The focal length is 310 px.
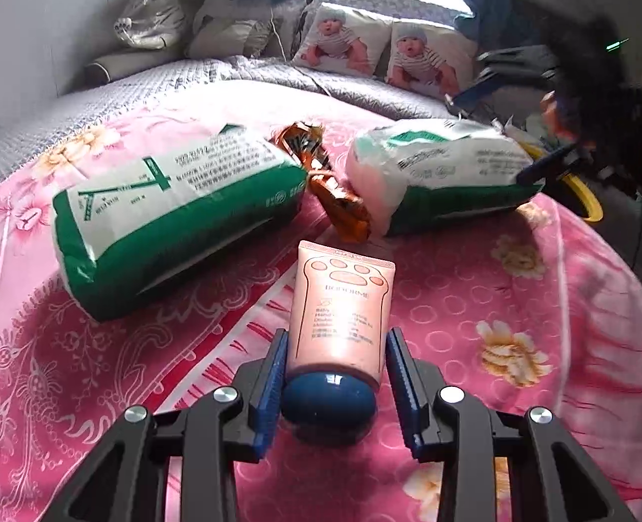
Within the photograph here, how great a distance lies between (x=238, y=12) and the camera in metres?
1.302

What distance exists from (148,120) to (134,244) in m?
0.301

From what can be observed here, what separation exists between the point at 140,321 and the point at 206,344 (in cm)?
4.3

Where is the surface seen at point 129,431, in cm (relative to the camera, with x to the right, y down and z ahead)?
(-4.8, 4.2, 5.6)

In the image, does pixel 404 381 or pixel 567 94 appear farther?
pixel 567 94

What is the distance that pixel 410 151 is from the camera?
19.2cm

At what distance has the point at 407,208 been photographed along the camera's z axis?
19.3 cm

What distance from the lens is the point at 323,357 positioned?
0.314 ft

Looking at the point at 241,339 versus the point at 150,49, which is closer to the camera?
the point at 241,339

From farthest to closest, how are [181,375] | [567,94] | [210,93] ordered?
[210,93], [567,94], [181,375]

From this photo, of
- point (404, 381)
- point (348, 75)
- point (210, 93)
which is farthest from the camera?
point (348, 75)

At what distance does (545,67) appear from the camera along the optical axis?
0.550ft

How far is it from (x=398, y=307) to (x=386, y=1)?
1650 mm

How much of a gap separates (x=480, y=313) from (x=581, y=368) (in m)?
0.085

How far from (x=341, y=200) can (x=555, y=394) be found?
0.573ft

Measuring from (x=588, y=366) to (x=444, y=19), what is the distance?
1585 mm

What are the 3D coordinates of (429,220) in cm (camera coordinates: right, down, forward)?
(7.5, -2.8, 20.2)

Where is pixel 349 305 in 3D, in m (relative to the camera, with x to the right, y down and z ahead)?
(0.011, 0.016, 0.113)

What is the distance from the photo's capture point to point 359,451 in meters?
0.111

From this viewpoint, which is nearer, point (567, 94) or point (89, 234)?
point (89, 234)

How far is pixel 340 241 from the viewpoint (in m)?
0.203

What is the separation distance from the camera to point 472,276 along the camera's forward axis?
188 millimetres

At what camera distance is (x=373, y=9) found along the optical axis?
1.138 m
